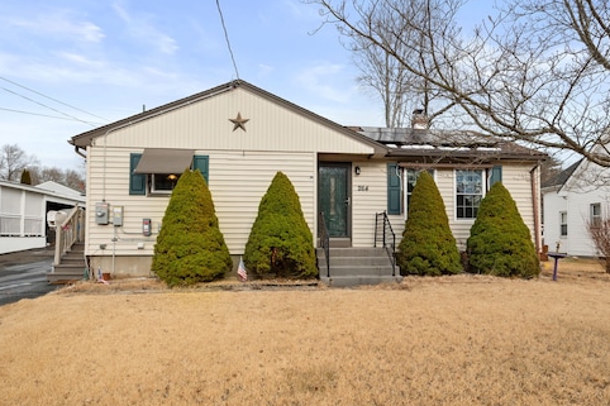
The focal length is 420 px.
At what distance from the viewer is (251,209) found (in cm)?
1048

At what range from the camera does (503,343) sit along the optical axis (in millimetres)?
4284

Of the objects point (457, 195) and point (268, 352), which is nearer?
point (268, 352)

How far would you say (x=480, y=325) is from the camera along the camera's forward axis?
5031 millimetres

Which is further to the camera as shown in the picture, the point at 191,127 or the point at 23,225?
the point at 23,225

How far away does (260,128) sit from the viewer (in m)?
10.7

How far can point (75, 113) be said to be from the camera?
85.1 ft

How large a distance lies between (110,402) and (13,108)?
23.6 metres

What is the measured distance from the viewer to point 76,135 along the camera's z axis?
10.3 m

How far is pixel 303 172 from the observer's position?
10607 mm

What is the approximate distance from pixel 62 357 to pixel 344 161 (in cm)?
822

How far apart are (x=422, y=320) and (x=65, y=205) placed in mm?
27144

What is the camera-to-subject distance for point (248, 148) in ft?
34.7

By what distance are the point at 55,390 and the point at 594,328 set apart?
5.61 meters

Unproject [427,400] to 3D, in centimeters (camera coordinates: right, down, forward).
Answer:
(91, 147, 304)

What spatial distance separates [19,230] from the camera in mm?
21188

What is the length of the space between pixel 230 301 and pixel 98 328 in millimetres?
2126

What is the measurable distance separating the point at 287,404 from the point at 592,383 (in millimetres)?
2423

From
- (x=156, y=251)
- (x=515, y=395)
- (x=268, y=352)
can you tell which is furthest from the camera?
(x=156, y=251)

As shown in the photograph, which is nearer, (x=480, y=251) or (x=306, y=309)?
(x=306, y=309)

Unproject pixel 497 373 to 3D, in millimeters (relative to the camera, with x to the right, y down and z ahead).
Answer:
(1649, 1459, 3456)

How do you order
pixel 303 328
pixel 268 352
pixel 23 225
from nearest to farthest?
pixel 268 352 → pixel 303 328 → pixel 23 225

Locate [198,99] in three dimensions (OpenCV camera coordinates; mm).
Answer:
(-2565, -2494, 10589)
